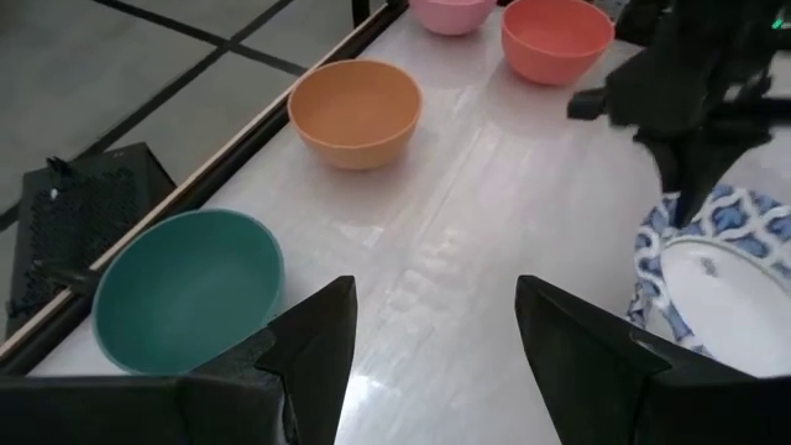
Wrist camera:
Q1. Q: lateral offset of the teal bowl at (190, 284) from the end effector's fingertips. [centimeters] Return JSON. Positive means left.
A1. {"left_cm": 21.2}

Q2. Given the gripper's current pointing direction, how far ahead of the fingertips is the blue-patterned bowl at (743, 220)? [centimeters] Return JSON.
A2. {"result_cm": 19.4}

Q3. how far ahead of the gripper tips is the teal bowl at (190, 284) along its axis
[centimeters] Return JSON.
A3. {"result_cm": 24.4}

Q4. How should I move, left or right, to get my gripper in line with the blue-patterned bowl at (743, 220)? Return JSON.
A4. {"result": "right"}

